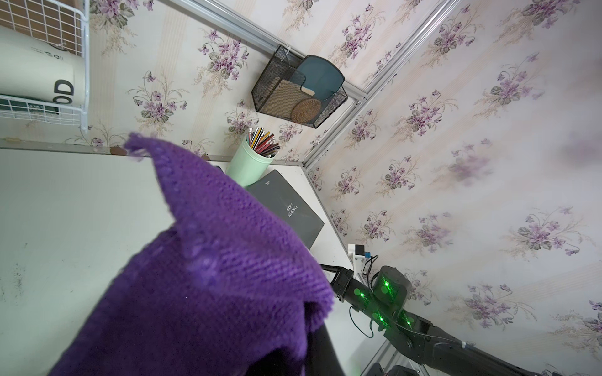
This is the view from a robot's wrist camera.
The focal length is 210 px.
Q1. Estimate the distance between the camera and the spot at pixel [220, 108].
[A] 616 millimeters
[B] 993 millimeters
A1. A

Q2. For this image, is the spot at pixel [460, 175] less than 320 millimeters away from the camera?
[A] No
[B] Yes
A2. A

Q3. Quick one: the spot at pixel [478, 334] or the spot at pixel [295, 29], which is farther out from the camera?
[A] the spot at pixel [478, 334]
[B] the spot at pixel [295, 29]
A3. A

Q4. Which is at less depth: the spot at pixel [110, 141] or the spot at pixel [472, 219]?
[A] the spot at pixel [472, 219]
[B] the spot at pixel [110, 141]
A4. B

Q5. Give the 3D distance separating the spot at pixel [478, 334] and the spot at pixel [472, 219].
[A] 335 millimeters
[B] 492 millimeters
A5. A

Q6. Range to the spot at pixel [110, 227]?
[A] 173 millimeters
[B] 434 millimeters
[C] 274 millimeters
A6. B

Q7. Report the point-to-point distance between the spot at pixel [460, 175] and the spot at pixel [110, 227].
[A] 636 millimeters
[B] 950 millimeters
A7. B

